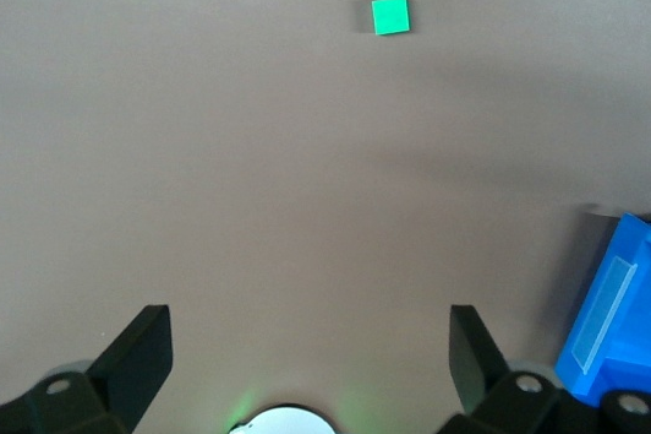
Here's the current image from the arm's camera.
- Alignment to the green cube at (390, 16), two components please: lateral and vertical. Report lengths in centimetres.
- Roughly 6.2 cm to the right and 18.0 cm up.
- What is the depth gap between the gripper fingertips and the green cube at (390, 16), along the approach direction only, in centimetres?
- Roughly 35.0 cm.
